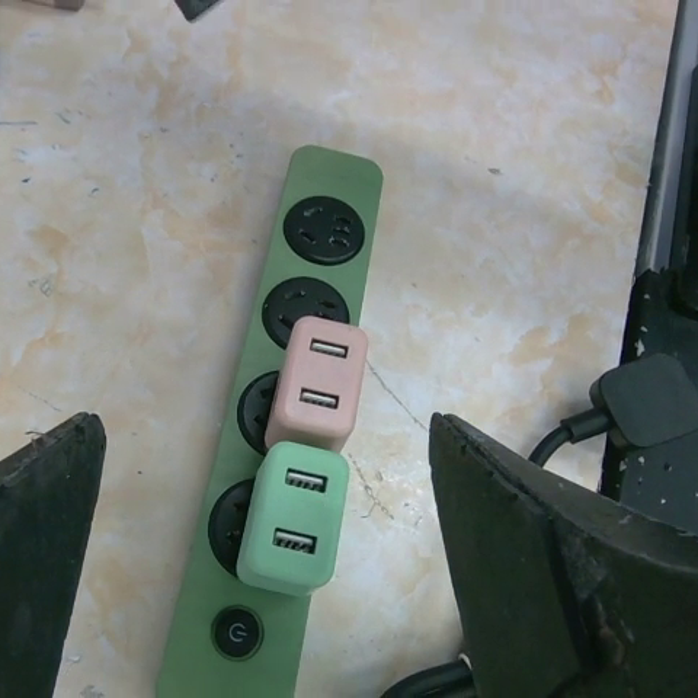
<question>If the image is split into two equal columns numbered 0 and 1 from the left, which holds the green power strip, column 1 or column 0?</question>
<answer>column 0</answer>
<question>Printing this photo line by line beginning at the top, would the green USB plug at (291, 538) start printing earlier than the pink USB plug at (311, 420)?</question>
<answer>no</answer>
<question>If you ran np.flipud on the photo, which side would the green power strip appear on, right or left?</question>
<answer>left</answer>
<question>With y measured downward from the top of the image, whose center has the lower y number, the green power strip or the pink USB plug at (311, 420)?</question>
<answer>the pink USB plug</answer>
